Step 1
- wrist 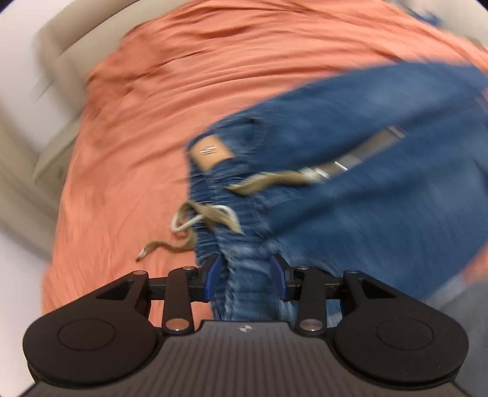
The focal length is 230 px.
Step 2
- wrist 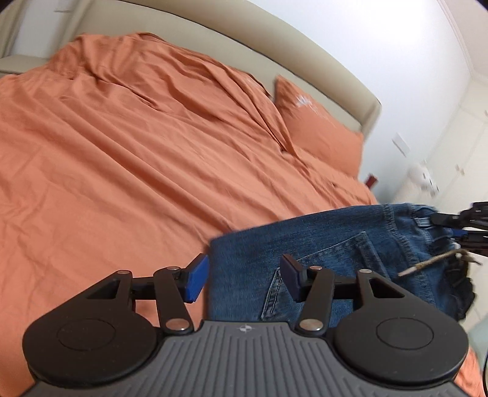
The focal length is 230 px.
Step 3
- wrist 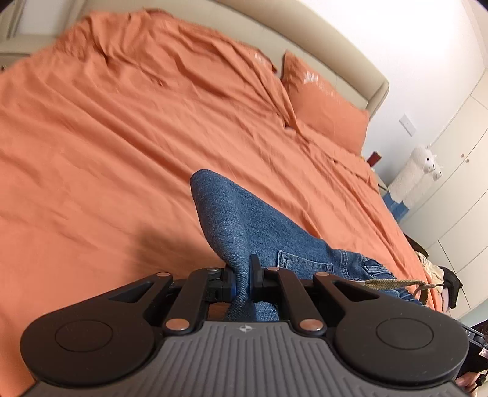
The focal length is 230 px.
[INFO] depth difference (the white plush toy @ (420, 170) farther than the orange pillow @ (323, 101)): 479 mm.
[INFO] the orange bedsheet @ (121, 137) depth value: 345 mm.
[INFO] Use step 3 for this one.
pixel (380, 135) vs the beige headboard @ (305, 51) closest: The beige headboard @ (305, 51).
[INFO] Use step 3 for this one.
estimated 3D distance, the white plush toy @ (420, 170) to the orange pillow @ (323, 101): 1191 mm.
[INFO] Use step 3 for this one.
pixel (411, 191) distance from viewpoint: 1648 mm.
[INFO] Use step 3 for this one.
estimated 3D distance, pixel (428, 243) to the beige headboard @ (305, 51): 2079 mm.
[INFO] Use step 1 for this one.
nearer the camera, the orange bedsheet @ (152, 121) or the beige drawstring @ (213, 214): The beige drawstring.
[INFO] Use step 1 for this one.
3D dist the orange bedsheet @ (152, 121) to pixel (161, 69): 357 mm.
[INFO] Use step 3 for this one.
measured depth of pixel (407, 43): 1010 mm.
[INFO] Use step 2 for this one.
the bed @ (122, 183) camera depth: 274 mm.
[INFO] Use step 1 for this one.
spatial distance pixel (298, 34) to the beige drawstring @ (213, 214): 686 mm.
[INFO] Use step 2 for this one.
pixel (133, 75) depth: 549 mm.
